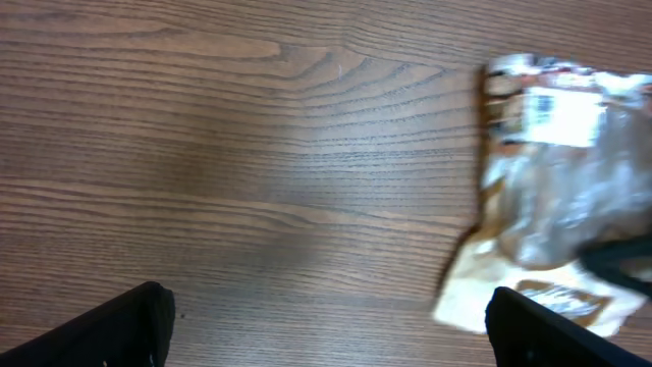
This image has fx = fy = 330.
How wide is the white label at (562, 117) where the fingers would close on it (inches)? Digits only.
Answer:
1.8
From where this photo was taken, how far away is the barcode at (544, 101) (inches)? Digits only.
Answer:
10.8
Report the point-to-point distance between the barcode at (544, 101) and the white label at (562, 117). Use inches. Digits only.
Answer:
0.9
